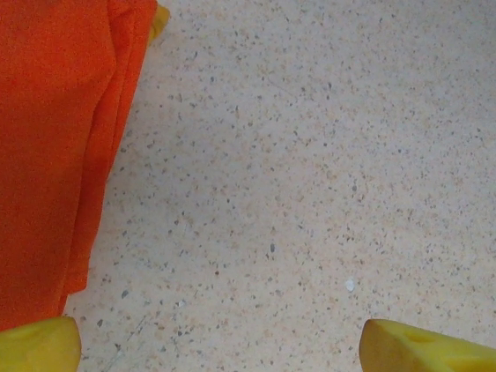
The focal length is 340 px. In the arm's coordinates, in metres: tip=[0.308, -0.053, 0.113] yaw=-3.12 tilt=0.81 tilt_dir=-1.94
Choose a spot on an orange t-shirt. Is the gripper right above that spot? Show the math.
Orange t-shirt: pixel (11, 159)
Spot straight below the gripper: (150, 319)
Gap right in the image ≈ -0.070 m
Gap up in the image ≈ 0.068 m
Image right, in the arm's axes = (cos(yaw), sin(yaw)) = (cos(-3.12), sin(-3.12)) = (-1.000, -0.022)
Image up, in the arm's axes = (-sin(yaw), cos(yaw)) = (0.022, -1.000)
Move = gap right · image right + gap up · image up = -0.070 · (-1.000, -0.022) + 0.068 · (0.022, -1.000) = (0.071, -0.066) m
Goal = tip + move = (0.308, -0.053) + (0.071, -0.066) = (0.379, -0.119) m
Distance to move = √(0.071² + (-0.066)²) = 0.097 m
Lined up (within 0.02 m)? 0.097 ≥ 0.02, so no
